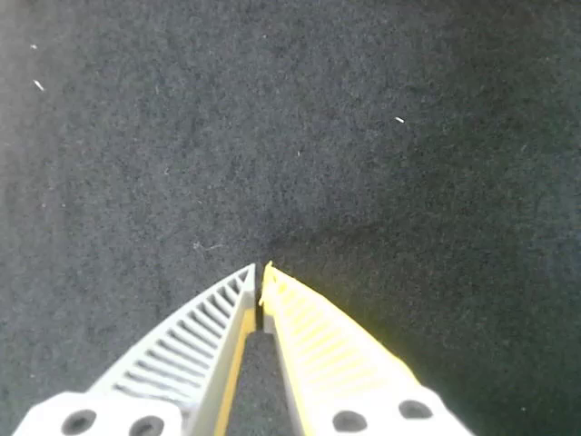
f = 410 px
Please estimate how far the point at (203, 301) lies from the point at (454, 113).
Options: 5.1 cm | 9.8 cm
9.8 cm
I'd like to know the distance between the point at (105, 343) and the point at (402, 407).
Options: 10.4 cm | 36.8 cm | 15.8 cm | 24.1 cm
10.4 cm
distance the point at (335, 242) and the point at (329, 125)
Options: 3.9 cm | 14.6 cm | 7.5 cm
3.9 cm
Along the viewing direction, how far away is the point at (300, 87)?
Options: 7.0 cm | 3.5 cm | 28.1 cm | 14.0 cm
14.0 cm
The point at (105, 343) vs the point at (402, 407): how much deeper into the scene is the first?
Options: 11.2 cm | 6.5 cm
6.5 cm
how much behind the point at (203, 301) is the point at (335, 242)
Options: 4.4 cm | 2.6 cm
2.6 cm
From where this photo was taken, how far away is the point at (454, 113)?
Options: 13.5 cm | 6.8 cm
13.5 cm
